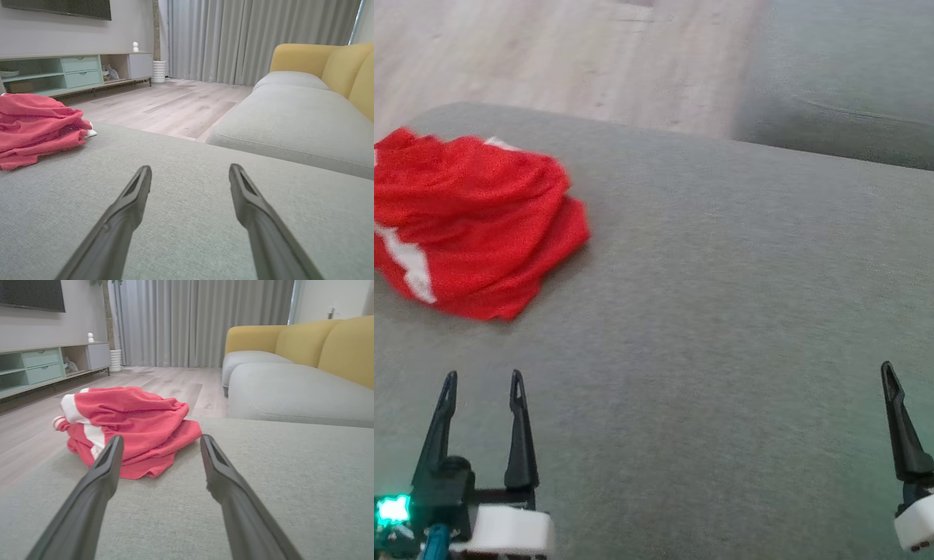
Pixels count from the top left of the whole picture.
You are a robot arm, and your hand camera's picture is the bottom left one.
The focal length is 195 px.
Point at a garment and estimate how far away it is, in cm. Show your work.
Location: (129, 426)
Endpoints: (63, 412), (182, 447)
Span in pixels = √((182 - 63)² + (447 - 412)²) = 124 px
Physical span ≈ 19.6 cm
Distance from the camera = focal length × physical span / span in pixels = 195 × 19.6 / 124 = 30.8 cm
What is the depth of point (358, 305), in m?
1.408
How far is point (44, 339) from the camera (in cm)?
223.7
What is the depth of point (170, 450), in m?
0.287
